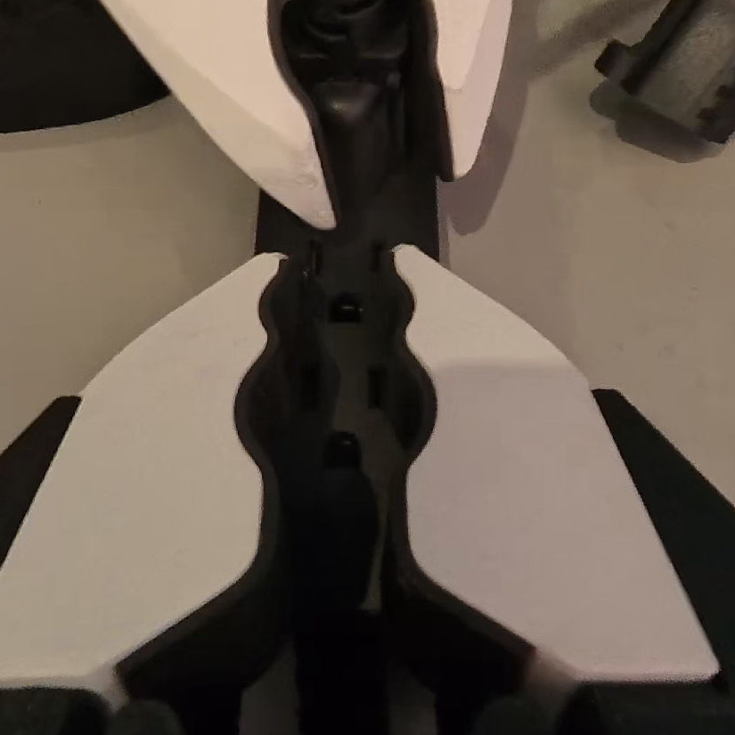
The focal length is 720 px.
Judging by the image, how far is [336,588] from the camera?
5.09 inches

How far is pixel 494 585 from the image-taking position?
0.241ft

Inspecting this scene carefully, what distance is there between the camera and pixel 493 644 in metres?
0.07

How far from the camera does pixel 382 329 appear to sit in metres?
0.14

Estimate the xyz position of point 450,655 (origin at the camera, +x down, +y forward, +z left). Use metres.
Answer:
(0.028, 0.073, -0.008)

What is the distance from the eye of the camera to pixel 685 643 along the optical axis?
0.07 m

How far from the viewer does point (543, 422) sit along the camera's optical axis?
3.65 inches

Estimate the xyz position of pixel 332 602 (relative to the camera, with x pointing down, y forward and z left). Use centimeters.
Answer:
(4.1, 12.9, 0.6)

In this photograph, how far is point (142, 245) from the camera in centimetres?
18.1

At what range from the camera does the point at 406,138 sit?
0.14 metres

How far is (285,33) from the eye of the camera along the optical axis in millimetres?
118

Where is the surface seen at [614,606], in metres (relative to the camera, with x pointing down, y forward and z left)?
(0.023, 0.072, -0.024)
